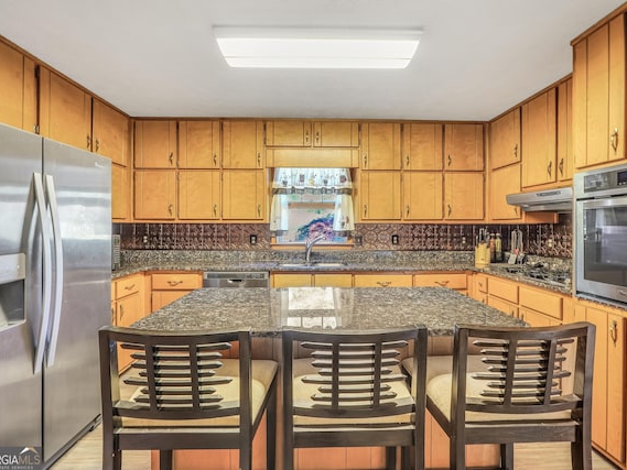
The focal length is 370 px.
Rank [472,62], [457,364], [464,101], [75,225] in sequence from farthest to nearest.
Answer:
1. [464,101]
2. [472,62]
3. [75,225]
4. [457,364]

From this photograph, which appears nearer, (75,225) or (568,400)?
(568,400)

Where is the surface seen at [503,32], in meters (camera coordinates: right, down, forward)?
(1.12, -1.20, 2.13)

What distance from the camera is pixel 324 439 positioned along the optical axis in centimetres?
112

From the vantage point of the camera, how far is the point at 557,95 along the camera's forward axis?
9.58 feet

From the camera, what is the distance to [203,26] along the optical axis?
212cm

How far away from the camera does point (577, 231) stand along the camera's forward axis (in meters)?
2.11

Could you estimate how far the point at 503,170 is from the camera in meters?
3.73

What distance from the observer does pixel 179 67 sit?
2.66 meters

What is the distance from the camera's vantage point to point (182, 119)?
13.0 ft

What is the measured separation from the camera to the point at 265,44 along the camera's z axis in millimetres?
2189

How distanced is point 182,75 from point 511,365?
112 inches

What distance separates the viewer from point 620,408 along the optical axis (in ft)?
5.94

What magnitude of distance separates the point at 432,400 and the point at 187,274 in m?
2.98

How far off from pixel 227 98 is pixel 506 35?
2.24 metres

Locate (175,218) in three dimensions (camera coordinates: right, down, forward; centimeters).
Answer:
(-149, -18, 403)

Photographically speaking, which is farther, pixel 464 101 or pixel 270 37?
pixel 464 101

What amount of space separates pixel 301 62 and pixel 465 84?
1.42m

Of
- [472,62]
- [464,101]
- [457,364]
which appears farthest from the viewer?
[464,101]

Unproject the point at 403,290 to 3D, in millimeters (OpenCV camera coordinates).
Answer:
(557, 339, 2239)

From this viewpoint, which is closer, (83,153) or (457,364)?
(457,364)

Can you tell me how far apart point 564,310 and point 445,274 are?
1333 mm

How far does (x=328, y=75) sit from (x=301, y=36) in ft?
2.12
